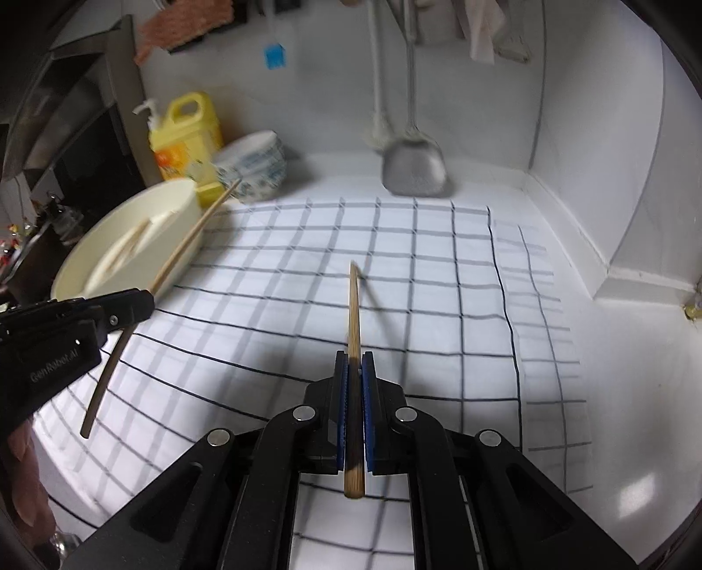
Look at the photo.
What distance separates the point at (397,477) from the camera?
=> approximately 14.8cm
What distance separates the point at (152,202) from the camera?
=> approximately 37.8cm
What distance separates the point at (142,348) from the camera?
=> approximately 22.9cm
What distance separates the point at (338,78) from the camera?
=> approximately 32.1cm
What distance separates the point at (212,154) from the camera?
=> approximately 36.9cm
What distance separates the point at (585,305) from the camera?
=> approximately 22.1cm
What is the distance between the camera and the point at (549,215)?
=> approximately 32.0cm
